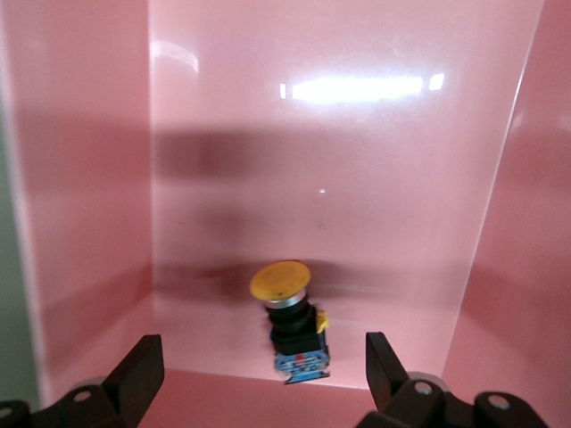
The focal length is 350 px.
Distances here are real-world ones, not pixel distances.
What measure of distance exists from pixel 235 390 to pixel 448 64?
26.3 cm

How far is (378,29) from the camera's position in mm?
192

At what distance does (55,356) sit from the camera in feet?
0.525

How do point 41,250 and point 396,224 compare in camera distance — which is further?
point 396,224

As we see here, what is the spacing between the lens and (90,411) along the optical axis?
97 millimetres

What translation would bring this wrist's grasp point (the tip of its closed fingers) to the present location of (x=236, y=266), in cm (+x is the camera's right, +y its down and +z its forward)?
(-2.4, -2.4, 7.6)

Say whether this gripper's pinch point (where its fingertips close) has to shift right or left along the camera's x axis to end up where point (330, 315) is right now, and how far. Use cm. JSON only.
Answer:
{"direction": "right", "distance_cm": 4.2}

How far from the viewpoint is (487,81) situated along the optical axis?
197mm

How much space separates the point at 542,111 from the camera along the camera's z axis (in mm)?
180

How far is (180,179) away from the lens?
0.733 ft

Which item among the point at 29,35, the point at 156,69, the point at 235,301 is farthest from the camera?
the point at 235,301

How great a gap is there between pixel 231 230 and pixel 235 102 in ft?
0.269

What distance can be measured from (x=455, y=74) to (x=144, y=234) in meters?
0.214

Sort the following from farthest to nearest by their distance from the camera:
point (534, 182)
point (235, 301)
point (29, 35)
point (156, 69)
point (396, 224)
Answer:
point (235, 301) → point (396, 224) → point (156, 69) → point (534, 182) → point (29, 35)

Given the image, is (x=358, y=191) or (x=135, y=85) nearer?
(x=135, y=85)

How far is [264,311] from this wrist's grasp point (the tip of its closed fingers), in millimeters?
87

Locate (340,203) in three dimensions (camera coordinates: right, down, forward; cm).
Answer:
(3.4, -0.8, 22.3)

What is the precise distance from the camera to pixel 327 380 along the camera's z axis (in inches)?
10.50

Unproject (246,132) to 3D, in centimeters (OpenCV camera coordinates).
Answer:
(-2.5, -5.1, 21.2)

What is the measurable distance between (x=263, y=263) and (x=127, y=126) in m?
0.121

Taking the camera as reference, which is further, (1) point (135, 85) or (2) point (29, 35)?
(1) point (135, 85)

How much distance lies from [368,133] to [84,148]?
0.504ft

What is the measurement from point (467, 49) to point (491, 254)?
0.122 m

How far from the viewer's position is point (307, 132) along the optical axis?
0.691 ft

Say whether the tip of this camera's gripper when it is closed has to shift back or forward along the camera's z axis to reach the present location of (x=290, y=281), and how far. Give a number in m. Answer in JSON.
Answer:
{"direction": "forward", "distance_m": 0.055}

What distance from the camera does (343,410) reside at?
0.250m

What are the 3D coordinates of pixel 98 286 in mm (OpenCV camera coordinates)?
(-103, 39, 187)
